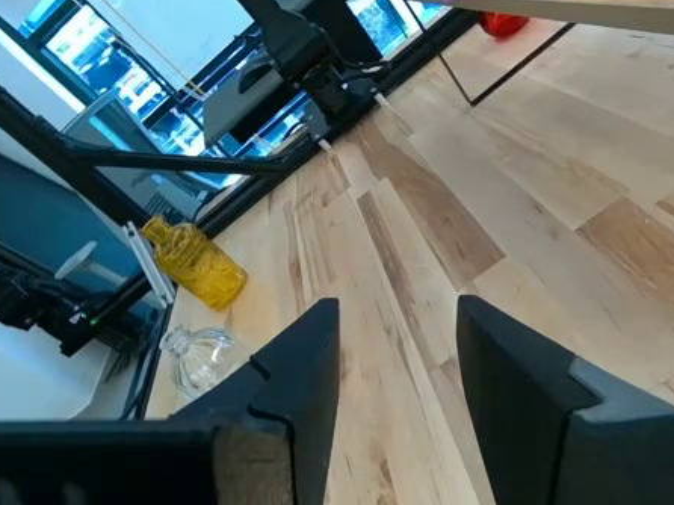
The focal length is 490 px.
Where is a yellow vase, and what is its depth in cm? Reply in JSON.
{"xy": [194, 260], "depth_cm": 56.8}
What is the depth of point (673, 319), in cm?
24.3
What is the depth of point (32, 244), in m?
2.829
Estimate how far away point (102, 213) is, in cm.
75.5
